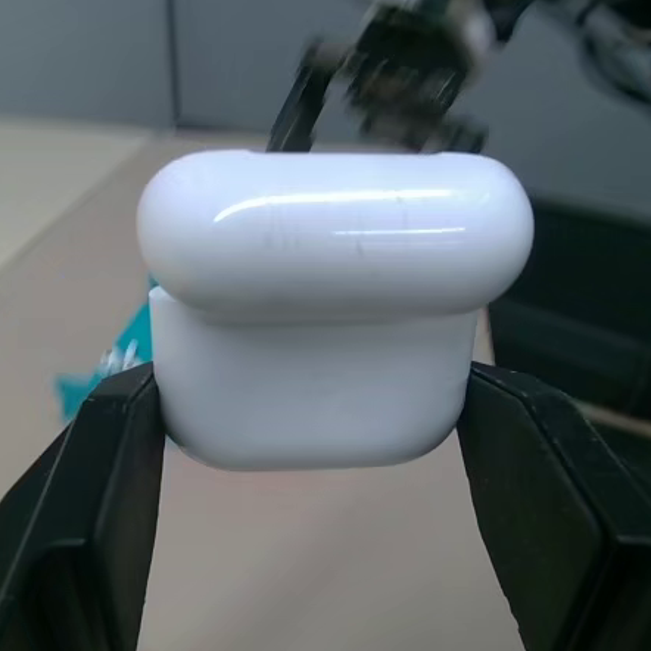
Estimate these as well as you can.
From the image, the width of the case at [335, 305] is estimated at 4.7 centimetres.
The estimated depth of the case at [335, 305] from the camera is 7.4 centimetres.
